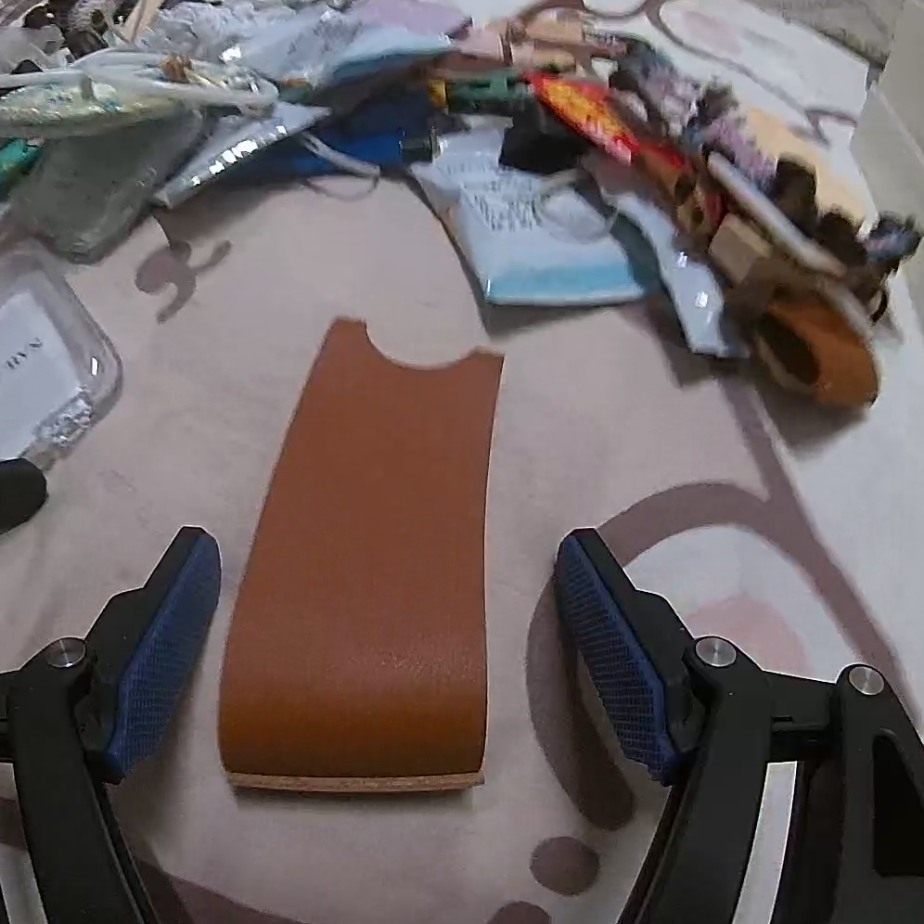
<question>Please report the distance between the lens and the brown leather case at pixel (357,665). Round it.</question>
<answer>4 in.</answer>
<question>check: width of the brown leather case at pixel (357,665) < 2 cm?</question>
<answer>No.</answer>
